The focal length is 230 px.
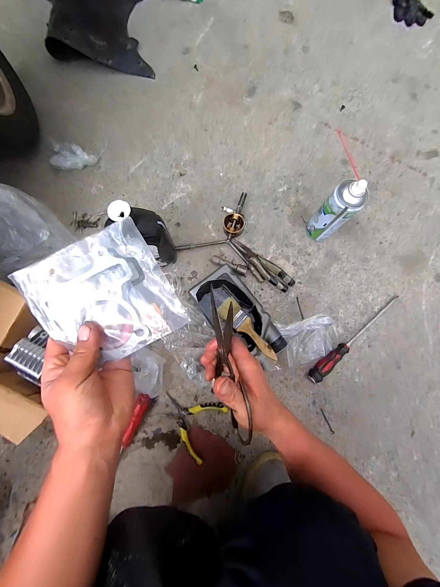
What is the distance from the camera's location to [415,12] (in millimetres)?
736

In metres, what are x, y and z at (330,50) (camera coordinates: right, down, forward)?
(0.342, -0.749, 0.723)

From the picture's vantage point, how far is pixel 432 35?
0.738 metres

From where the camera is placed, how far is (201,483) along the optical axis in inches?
19.75

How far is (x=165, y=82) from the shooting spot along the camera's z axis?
68.1cm

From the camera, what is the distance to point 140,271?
0.869 feet

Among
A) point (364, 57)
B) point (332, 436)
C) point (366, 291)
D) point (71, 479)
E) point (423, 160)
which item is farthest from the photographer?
point (364, 57)

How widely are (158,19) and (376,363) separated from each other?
45.80 inches

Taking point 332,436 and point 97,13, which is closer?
point 332,436

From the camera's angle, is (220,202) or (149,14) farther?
(149,14)

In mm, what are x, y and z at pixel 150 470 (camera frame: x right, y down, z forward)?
(-151, 384, 508)

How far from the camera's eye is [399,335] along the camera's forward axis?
56.7 centimetres

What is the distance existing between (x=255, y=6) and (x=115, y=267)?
1008 millimetres

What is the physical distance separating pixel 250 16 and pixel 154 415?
1172 mm

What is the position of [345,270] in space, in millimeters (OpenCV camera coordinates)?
(321, -59, 596)

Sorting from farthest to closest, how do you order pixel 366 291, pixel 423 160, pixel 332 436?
pixel 423 160 → pixel 366 291 → pixel 332 436

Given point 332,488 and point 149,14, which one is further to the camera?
point 149,14

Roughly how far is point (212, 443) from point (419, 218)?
2.541 ft

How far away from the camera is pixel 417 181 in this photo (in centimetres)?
64.8

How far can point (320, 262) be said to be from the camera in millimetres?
595

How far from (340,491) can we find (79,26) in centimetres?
122.2

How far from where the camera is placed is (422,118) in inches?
27.05

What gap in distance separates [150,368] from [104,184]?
0.493 meters
